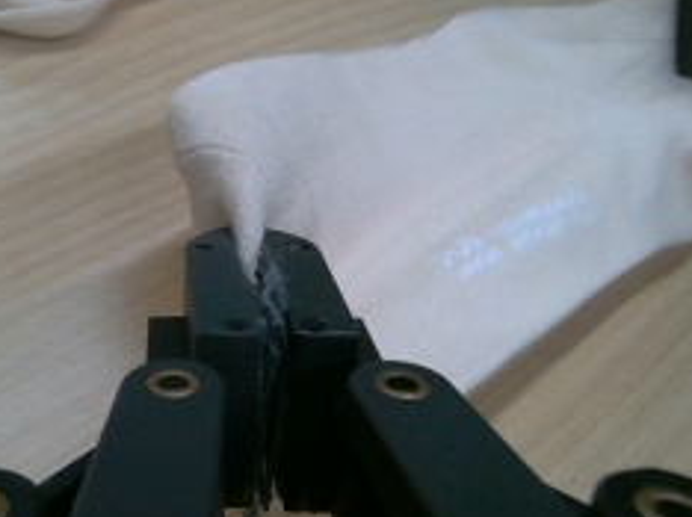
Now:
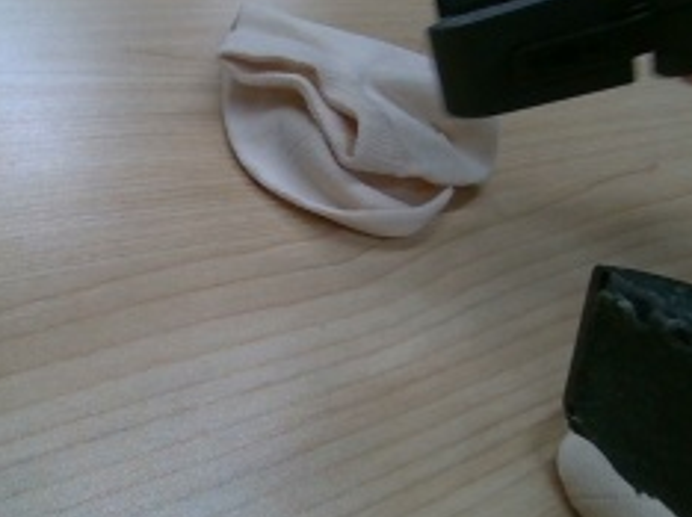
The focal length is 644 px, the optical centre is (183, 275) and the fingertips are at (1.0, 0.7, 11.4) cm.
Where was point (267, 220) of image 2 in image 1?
out of view
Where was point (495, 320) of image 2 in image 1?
[158, 108]
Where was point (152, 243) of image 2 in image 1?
out of view
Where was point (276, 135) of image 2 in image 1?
out of view
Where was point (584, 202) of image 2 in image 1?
out of view
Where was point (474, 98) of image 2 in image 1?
out of view
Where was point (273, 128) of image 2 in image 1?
out of view
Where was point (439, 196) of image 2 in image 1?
out of view
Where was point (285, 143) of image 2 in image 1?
out of view
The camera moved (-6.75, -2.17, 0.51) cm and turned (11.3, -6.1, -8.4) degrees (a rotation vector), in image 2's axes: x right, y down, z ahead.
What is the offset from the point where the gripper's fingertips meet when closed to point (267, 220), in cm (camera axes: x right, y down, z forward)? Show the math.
In image 1: out of view, so can't triangulate
Estimated depth: about 17.9 cm
Right of the camera = (x - centre x) * depth / focal length = (267 - 183) * 17.9 / 644 = 2.3 cm
Down from the camera = (y - centre y) * depth / focal length = (220 - 275) * 17.9 / 644 = -1.5 cm
Offset = (right, down, depth) - fingertips = (2.3, -1.5, 17.9) - (1.0, 0.7, 11.4) = (1.3, -2.2, 6.5) cm
Would the fingertips close on that exact spot? no
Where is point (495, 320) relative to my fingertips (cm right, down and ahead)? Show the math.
In image 1: (158, 108)
Lens distortion: small
With the camera's turn undone = (158, 108) rotated by (-11.3, 6.1, 8.4) degrees = (241, 241)
Shift in x = 241 - 495 = -254 px
Pixels from centre = 241 - 183 = 58 px
Depth = (focal length * move right - pixels from centre * move ahead) / shift = (644 * (-6.75) - 58 * 0.51) / (-254) = (-4347 - 29.58) / (-254) = -4376.58 / (-254) = 17.2 cm
Right of the camera = (x - centre x) * depth / focal length = (495 - 183) * 17.2 / 644 = 8.3 cm
Down from the camera = (y - centre y) * depth / focal length = (320 - 275) * 17.2 / 644 = 1.2 cm
Offset = (right, down, depth) - fingertips = (8.3, 1.2, 17.2) - (1.0, 0.7, 11.4) = (7.3, 0.5, 5.8) cm
Would the fingertips close on that exact spot? no
